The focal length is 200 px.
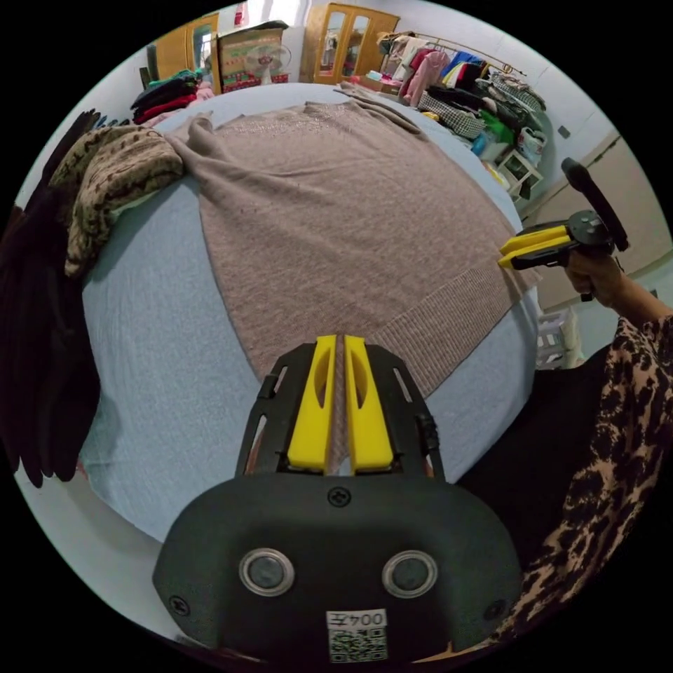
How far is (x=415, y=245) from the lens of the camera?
33.3cm

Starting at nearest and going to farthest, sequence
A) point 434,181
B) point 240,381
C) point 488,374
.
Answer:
point 240,381
point 488,374
point 434,181

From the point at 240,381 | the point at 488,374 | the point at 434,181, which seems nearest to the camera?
the point at 240,381

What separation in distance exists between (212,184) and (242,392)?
427 millimetres

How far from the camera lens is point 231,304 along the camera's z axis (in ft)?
0.813

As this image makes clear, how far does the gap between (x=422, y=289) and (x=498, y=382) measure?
0.807 feet

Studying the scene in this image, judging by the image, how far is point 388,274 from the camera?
30.4cm

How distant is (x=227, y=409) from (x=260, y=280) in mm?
181

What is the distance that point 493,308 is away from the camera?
0.347 metres

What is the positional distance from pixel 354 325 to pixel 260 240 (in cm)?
20.1

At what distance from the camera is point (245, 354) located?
0.239 metres

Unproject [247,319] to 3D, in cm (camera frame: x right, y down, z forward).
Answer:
(-12.1, -3.0, 24.8)

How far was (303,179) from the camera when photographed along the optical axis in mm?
326

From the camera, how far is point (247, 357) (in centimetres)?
23.8

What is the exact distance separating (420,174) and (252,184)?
1.501 ft

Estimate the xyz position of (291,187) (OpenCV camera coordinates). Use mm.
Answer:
(-92, -305, 315)

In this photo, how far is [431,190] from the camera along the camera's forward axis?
15.90 inches

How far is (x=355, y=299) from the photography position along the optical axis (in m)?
0.283

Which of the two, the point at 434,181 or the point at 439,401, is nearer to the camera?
the point at 439,401

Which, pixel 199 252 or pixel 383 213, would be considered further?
pixel 383 213

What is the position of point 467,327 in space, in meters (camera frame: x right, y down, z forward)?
(0.239, -0.027, 0.317)

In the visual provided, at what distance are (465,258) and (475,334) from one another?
0.569 feet

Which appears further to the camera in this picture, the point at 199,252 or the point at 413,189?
the point at 413,189
